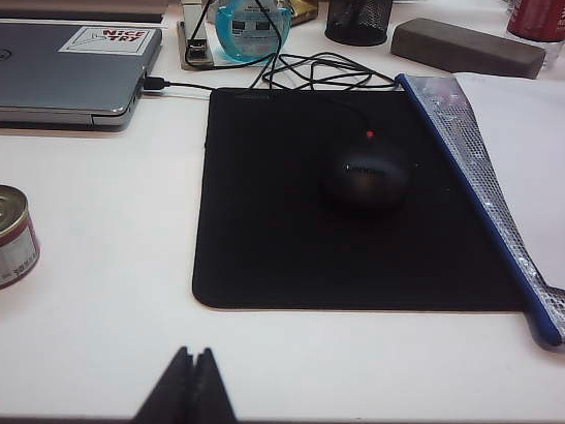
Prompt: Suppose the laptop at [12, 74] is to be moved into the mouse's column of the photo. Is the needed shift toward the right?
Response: Yes.

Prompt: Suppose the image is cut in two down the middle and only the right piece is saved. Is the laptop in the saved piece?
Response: No.

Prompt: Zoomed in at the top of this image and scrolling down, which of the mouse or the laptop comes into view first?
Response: The laptop.

